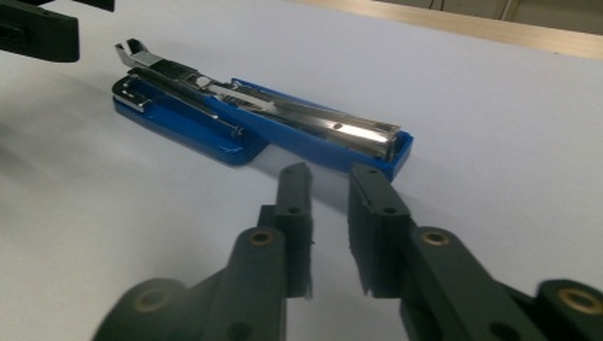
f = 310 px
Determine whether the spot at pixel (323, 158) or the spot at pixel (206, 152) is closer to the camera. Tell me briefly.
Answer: The spot at pixel (323, 158) sits closer.
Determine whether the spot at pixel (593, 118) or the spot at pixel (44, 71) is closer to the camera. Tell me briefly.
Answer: The spot at pixel (593, 118) sits closer.
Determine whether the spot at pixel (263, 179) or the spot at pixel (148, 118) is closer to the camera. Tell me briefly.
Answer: The spot at pixel (263, 179) sits closer.
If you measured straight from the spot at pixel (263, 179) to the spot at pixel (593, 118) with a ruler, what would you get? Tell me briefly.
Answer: Around 19.9 cm.
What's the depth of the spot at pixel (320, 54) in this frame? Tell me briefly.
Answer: It's 26.5 cm away.
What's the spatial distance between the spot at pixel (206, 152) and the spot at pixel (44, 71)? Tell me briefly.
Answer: Best guess: 22.2 cm.
